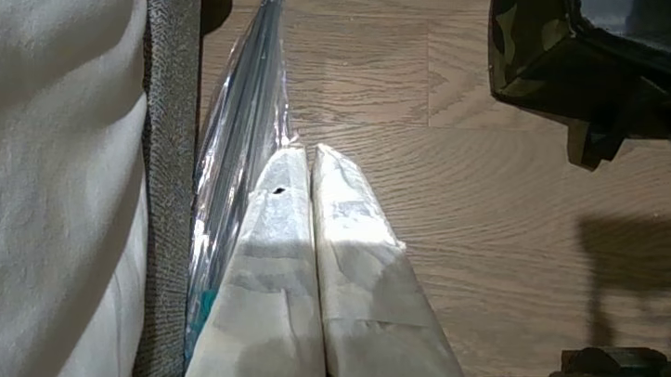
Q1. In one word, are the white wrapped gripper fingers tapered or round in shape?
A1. Tapered

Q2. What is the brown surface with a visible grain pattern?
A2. A wooden floor

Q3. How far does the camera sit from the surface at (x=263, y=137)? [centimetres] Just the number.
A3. 67.3

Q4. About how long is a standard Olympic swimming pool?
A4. 50 metres

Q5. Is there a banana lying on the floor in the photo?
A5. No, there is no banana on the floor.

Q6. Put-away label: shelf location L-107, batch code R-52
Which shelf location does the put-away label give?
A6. L-107

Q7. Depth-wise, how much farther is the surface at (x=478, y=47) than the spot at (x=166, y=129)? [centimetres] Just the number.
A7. 33.7

